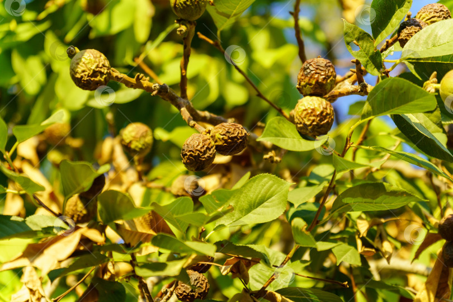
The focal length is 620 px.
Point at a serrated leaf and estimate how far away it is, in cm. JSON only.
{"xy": [411, 159], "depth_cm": 46.9}
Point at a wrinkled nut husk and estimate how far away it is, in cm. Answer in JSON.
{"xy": [313, 116], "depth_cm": 48.2}
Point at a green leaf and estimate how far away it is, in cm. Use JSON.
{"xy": [373, 198], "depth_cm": 48.6}
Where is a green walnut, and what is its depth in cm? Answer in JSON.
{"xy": [89, 68], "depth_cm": 49.7}
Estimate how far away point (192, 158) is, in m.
0.48
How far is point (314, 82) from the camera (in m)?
0.50
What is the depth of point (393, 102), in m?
0.44
